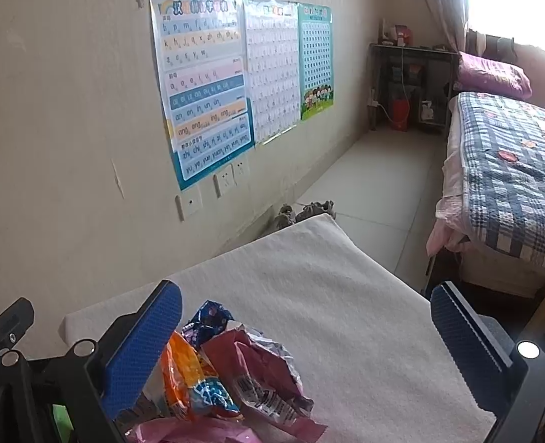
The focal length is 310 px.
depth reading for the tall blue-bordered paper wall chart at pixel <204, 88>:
34.4 inches
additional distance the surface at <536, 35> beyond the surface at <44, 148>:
37.2 inches
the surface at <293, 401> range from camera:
10.9 inches
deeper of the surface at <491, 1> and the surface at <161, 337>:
the surface at <491, 1>
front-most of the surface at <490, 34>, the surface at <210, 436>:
the surface at <210, 436>
